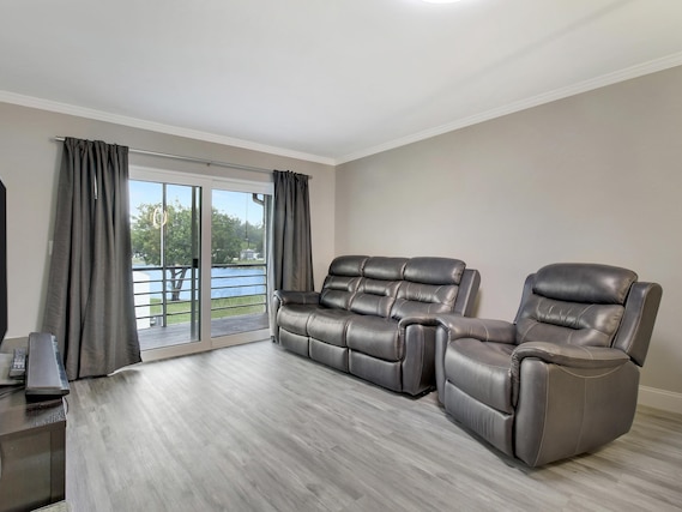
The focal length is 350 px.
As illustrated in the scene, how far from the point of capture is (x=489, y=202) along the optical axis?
11.1ft

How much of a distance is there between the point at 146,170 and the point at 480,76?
3251 mm

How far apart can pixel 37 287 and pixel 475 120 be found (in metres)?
4.33

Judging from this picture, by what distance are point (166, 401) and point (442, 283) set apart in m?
2.57

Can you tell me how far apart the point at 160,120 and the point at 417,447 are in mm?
3709

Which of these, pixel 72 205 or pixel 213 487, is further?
pixel 72 205

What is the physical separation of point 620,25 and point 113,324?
14.6 ft

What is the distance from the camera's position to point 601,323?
7.09 feet

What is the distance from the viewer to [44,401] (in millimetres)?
1291

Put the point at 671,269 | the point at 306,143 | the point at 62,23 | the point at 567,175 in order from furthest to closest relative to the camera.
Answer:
the point at 306,143
the point at 567,175
the point at 671,269
the point at 62,23

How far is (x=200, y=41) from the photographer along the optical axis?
86.7 inches

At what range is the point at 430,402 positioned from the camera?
2714 mm

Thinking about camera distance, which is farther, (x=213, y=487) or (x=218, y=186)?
(x=218, y=186)

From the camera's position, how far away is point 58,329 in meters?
3.05

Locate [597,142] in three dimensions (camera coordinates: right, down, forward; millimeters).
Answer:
(2024, -898, 2717)

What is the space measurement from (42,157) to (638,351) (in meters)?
4.73

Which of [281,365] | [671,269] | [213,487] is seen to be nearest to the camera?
[213,487]

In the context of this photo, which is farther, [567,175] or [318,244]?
[318,244]

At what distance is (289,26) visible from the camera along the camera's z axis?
2053 millimetres

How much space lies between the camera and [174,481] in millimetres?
1775

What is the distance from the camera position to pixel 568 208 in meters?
2.87

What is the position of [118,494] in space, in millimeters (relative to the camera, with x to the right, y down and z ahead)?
(-1066, 1142, 1679)

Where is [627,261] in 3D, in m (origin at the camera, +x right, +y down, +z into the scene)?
(2.17, 0.04, 2.60)
